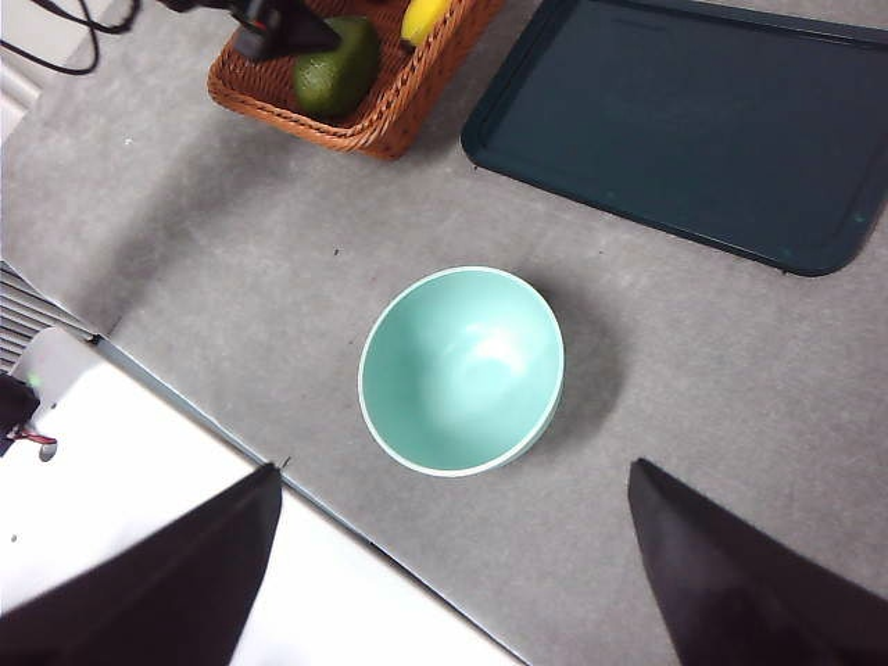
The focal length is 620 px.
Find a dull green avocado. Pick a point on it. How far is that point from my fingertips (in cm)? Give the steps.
Where the fingertips would meet: at (460, 481), depth ~ 12.3 cm
Dull green avocado: at (330, 79), depth ~ 46.8 cm
Ahead = object depth - fingertip depth = 46.8 - 12.3 = 34.5 cm
Right of the fingertips ~ -9.3 cm
Down from the fingertips ~ -21.7 cm
Total distance = sqrt(ahead**2 + right**2 + down**2) = sqrt(34.5**2 + (-9.3)**2 + (-21.7)**2) = 41.8 cm
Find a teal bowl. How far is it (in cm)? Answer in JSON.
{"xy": [461, 375], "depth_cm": 39.6}
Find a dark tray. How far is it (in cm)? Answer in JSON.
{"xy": [726, 128], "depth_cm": 39.4}
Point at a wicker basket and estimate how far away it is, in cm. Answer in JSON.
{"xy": [430, 70], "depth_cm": 43.7}
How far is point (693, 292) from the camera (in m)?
0.37
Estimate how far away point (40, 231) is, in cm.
61.7
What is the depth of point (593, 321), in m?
0.38
